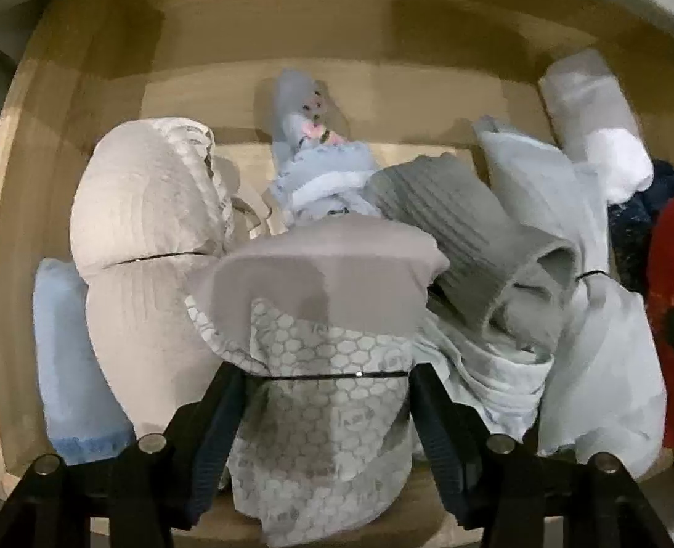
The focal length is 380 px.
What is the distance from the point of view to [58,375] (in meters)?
0.124

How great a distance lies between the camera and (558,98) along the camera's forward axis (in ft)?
0.598

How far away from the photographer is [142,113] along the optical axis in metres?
0.193

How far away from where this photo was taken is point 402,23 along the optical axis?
20.8 cm

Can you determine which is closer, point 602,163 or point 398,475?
point 398,475

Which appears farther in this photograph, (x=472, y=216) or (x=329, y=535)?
(x=472, y=216)

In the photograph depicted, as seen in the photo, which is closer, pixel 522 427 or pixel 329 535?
pixel 329 535

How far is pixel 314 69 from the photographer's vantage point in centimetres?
20.2

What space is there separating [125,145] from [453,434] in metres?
0.152

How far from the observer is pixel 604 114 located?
164mm

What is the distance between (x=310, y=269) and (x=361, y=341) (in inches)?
0.96

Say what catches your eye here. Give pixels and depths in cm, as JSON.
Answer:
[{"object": "banded grey honeycomb-print underwear roll", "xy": [325, 434], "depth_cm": 10.1}]

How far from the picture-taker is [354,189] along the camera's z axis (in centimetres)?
15.6

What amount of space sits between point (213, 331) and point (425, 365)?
6.4cm

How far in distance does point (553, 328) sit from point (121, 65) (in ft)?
0.925

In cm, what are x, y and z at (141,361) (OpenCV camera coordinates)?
(-6.6, 3.0, 11.5)

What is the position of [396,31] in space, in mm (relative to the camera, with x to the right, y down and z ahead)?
(40, -157, 208)

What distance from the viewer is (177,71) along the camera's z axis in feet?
0.648
